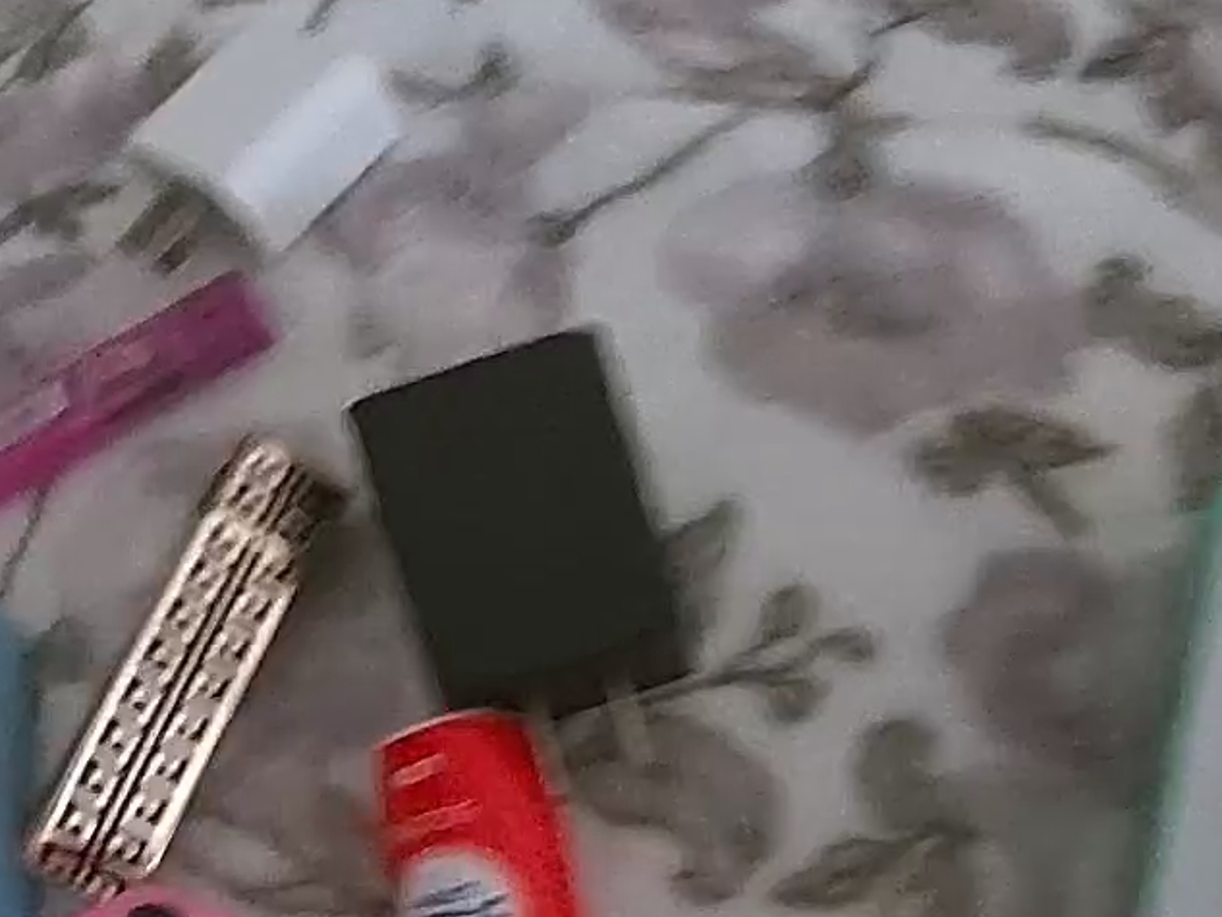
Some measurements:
In the camera view, which way is the white charger at (292, 149) from the magenta tube: left or right?

Right

Which way along the image's horizontal axis does the black charger at (524, 555) need to go to meet the gold patterned case at (195, 670)? Reply with left or right.

Left

Is the gold patterned case at (195, 670) wider than what fits between fingers that open to 1 cm? Reply YES or NO.

YES

Looking at the frame, which way is the black charger at (524, 555) from the magenta tube, up or down?

Down

